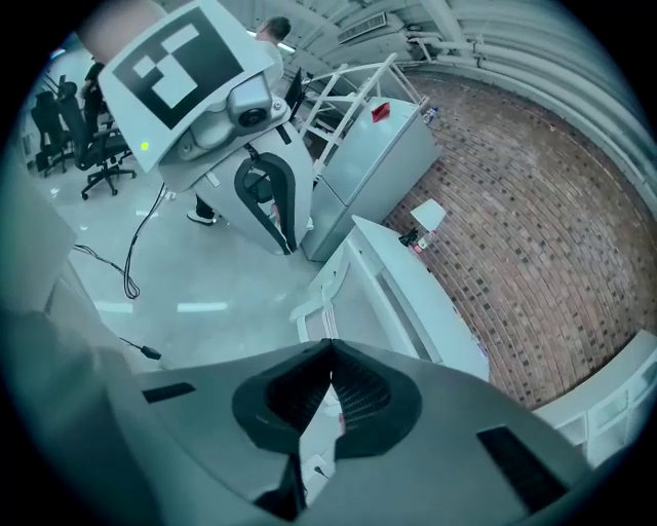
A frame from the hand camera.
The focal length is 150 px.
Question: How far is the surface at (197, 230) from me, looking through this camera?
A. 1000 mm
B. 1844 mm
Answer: A

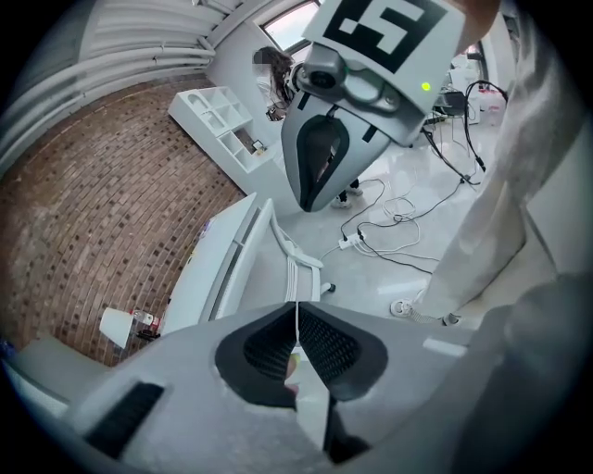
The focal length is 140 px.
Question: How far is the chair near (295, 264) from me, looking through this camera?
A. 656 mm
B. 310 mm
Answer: A

